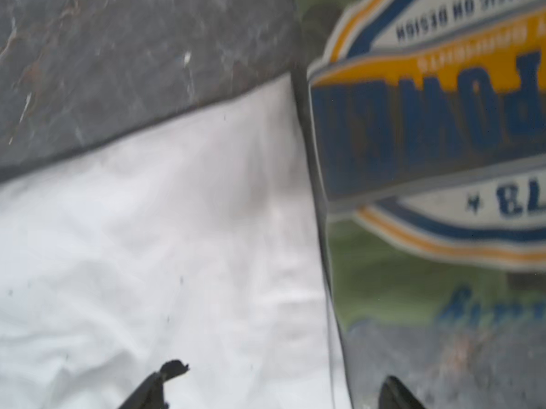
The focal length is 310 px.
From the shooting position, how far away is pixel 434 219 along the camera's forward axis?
0.408 feet

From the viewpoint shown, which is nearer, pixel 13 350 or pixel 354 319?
pixel 354 319

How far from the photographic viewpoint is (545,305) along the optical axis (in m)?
0.111

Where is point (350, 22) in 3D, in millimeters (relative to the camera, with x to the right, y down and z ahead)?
(31, -68, 125)

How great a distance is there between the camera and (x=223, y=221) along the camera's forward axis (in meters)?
0.170

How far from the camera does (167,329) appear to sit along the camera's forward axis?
0.581 feet

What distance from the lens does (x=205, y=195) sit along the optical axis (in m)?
0.172

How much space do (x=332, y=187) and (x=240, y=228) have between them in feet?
0.195

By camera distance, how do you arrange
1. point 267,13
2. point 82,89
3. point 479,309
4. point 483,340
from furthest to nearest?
point 82,89, point 267,13, point 483,340, point 479,309

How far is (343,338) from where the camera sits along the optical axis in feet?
0.514

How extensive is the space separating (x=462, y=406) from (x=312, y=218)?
0.364 feet

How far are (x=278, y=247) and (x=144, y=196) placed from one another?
0.083 m

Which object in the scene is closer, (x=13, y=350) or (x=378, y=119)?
(x=378, y=119)

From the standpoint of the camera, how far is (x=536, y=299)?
11.2 centimetres

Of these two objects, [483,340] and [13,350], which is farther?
[13,350]

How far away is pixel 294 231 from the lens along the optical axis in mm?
161

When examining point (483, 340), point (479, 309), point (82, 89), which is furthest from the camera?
point (82, 89)

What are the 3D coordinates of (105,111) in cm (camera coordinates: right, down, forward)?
(-9.9, -5.1, 18.5)

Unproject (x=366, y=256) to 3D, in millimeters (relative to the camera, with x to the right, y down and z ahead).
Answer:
(39, 21, 128)

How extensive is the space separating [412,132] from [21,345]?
0.842ft

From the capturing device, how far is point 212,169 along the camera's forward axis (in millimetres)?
171

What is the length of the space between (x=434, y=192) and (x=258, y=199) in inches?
3.29
